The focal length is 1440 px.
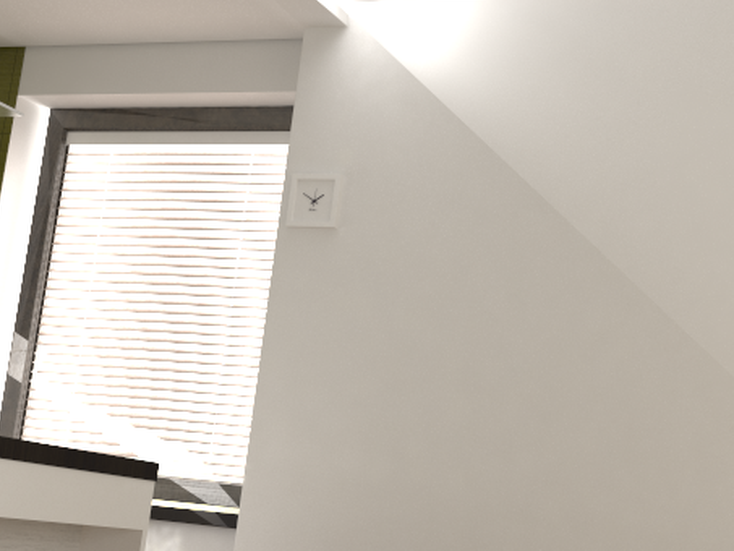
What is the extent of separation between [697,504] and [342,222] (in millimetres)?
1483

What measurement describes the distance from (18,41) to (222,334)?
54.5 inches

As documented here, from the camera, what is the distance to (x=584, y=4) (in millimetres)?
4532

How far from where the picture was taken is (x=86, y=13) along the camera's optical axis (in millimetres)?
5112

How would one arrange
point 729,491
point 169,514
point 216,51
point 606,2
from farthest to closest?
point 216,51
point 169,514
point 606,2
point 729,491

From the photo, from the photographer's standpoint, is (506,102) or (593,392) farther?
(506,102)

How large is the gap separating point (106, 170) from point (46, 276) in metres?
0.46

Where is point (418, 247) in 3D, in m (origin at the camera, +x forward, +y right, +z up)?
(4.59, 0.17, 0.09)

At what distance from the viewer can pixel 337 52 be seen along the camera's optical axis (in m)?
4.88

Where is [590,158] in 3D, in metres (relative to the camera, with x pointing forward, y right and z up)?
(4.41, 0.69, 0.36)

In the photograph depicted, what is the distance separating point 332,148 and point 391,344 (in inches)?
28.0

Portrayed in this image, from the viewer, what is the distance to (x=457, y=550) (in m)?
4.32

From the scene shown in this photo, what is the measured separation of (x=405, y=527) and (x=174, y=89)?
1864mm

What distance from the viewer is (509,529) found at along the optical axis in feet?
14.0

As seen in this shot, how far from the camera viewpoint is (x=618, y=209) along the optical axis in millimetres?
4334

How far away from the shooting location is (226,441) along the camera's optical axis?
509 centimetres

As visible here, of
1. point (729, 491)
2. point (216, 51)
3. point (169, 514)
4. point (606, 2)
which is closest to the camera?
point (729, 491)

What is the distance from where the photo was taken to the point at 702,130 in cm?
427

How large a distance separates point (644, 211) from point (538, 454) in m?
0.80

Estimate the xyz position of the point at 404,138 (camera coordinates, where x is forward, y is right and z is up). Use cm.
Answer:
(470, 12, 45)

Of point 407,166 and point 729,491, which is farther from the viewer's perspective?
point 407,166

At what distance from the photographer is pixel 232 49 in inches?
205
